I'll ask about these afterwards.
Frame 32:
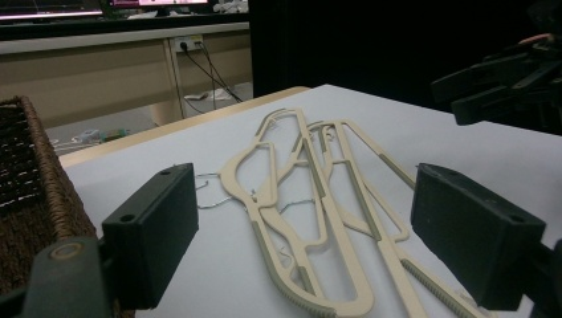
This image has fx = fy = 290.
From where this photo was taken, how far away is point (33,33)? Point (33,33) sits about 1.135 m away.
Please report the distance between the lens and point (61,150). Around 1.700 m.
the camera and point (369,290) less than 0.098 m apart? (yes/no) no
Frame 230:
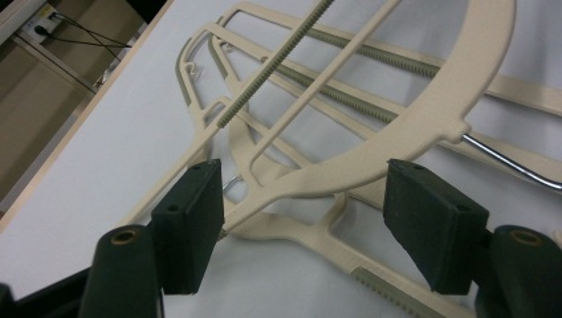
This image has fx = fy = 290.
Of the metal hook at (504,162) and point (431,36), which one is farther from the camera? That would be point (431,36).
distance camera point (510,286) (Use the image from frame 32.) 0.069 m or so.
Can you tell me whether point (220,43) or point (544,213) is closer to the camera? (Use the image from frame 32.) Point (544,213) is closer.
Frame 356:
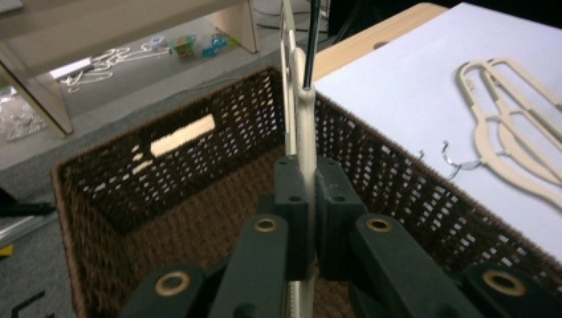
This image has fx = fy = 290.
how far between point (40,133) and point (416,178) Around 1.826 m.
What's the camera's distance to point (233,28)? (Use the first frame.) The depth is 1.518 m.
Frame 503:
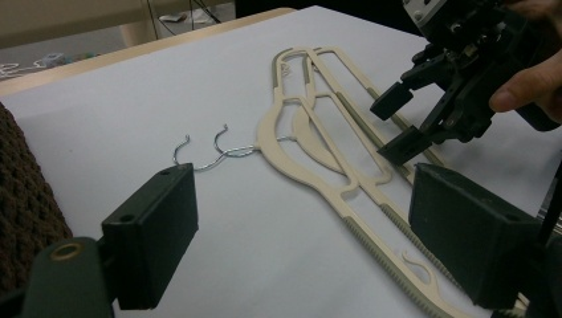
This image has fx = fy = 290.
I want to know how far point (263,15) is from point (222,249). Straight line: 0.568 m.
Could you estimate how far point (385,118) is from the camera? Roughly 0.315 m from the viewpoint.
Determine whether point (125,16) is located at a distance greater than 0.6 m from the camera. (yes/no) yes
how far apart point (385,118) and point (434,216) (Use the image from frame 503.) 0.246 m or so.
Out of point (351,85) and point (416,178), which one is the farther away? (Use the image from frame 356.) Probably point (351,85).
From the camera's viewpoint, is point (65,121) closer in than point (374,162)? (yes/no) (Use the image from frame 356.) no
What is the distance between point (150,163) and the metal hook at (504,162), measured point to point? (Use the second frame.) Just about 0.252 m.
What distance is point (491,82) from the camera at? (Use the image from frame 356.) Estimated at 0.470 m.
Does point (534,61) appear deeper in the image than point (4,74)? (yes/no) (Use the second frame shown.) no
